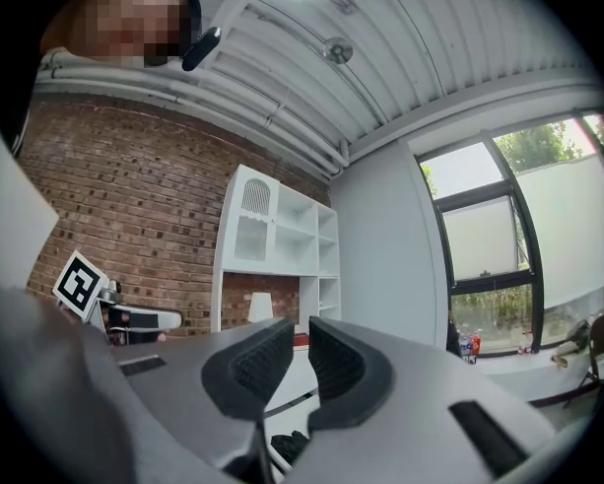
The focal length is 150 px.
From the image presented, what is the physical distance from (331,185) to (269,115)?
3.978ft

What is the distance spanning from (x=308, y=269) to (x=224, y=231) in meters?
0.72

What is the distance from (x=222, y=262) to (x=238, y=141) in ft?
4.15

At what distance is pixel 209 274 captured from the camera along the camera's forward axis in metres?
0.91

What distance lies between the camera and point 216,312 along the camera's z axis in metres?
0.67

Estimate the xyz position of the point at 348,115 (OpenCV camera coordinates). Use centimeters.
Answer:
(54.0, -147.6, 139.4)

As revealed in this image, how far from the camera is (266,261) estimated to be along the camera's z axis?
85.8 centimetres

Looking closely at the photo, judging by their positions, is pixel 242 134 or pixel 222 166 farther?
pixel 242 134

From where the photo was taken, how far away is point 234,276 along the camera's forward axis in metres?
1.02

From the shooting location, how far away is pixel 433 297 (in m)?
0.93

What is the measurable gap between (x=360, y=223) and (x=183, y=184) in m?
1.68

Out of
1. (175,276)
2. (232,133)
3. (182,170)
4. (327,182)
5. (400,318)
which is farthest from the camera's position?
(327,182)

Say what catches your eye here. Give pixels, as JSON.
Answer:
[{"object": "umbrella", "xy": [293, 446]}]

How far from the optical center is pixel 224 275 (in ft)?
3.20

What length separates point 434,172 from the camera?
130.2 centimetres

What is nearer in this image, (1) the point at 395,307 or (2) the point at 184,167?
(2) the point at 184,167

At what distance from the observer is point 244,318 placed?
998 millimetres

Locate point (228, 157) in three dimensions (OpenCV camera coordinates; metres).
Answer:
(-0.663, -0.765, 1.155)
